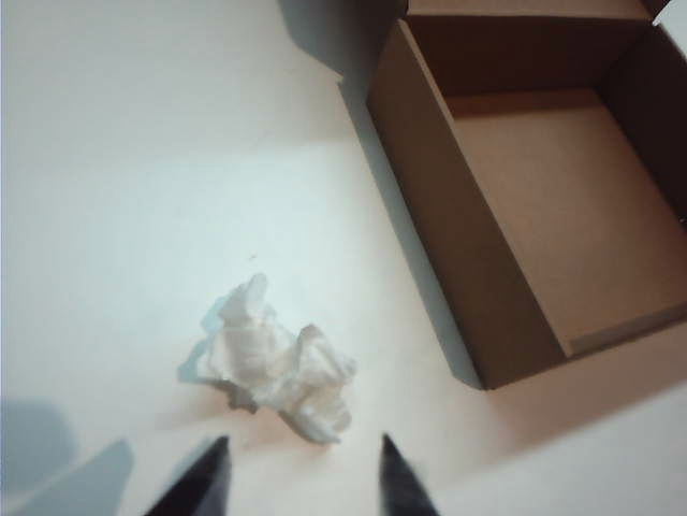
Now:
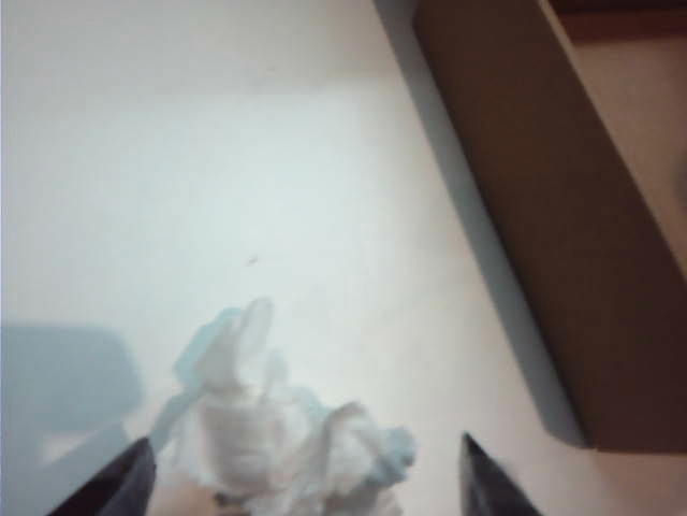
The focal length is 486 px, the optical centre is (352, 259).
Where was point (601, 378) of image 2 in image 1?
[484, 334]
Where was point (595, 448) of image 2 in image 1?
[488, 390]
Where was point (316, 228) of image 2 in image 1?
[295, 237]
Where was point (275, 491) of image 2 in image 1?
[269, 379]
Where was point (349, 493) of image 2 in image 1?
[313, 383]
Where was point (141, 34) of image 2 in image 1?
[178, 109]
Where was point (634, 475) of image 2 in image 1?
[516, 408]
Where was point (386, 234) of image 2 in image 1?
[344, 243]
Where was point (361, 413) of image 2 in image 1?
[320, 335]
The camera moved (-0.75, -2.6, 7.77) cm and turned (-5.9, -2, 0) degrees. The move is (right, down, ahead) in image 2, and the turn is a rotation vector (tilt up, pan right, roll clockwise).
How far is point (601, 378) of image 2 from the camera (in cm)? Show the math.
In image 1: (484, 334)
Lens distortion: small
Without the rotation = (484, 334) rotated by (5.9, 2, 0) degrees = (501, 284)
Disparity in x = 501 - 601 = -100 px
Pixels from centre = 501 - 352 = 149 px
Depth = (focal length · move right - pixels from centre · move ahead) / disparity = (486 · (-0.75) - 149 · 7.77) / (-100) = (-364.5 - 1157.73) / (-100) = -1522.23 / (-100) = 15.2 cm
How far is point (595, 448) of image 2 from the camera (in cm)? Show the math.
In image 1: (488, 390)
Lens distortion: small
Without the rotation = (488, 390) rotated by (5.9, 2, 0) degrees = (503, 339)
Disparity in y = 339 - 448 = -109 px
Pixels from centre = 339 - 259 = 80 px
Depth = (focal length · move down - pixels from centre · move ahead) / disparity = (486 · (-2.6) - 80 · 7.77) / (-109) = (-1263.6 - 621.6) / (-109) = -1885.2 / (-109) = 17.3 cm
